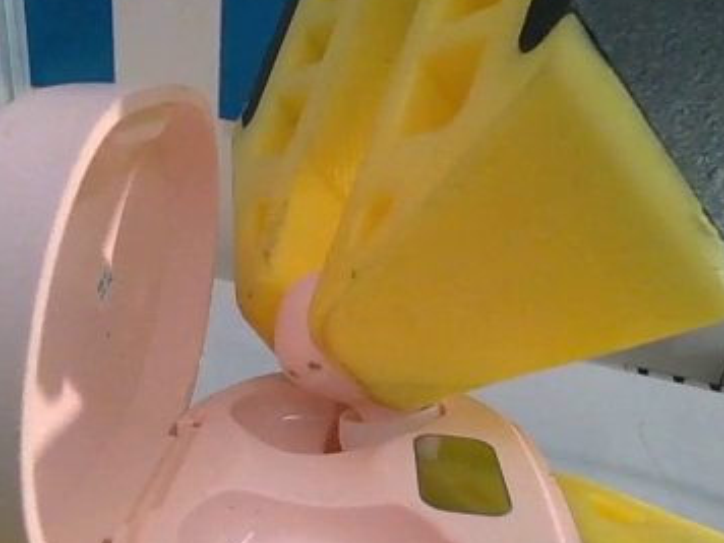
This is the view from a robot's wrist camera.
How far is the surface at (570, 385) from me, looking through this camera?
63.9 centimetres
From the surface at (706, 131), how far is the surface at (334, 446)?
4.8 centimetres
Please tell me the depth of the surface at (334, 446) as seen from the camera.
8.5 centimetres
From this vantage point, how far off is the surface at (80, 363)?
7.5 centimetres
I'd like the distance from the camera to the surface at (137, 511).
6.9 centimetres
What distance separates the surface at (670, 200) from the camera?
6.7 centimetres
